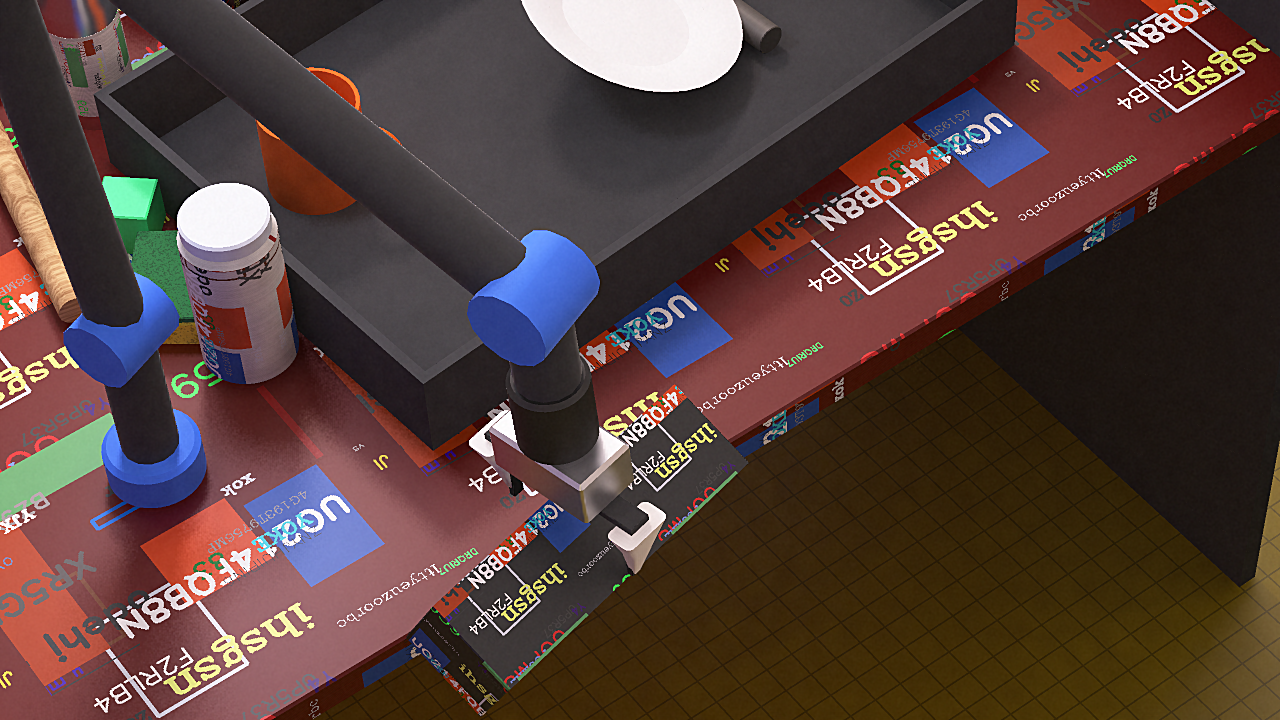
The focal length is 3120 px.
Does the jar at pixel (237, 283) measure less than 0.038 meters from side to side? True or false?
false
How do the box at pixel (568, 559) and the cylinder at pixel (758, 28) compare, which is closer to the camera?
box
depth from camera for the jar at pixel (237, 283)
Use meters.
2.20
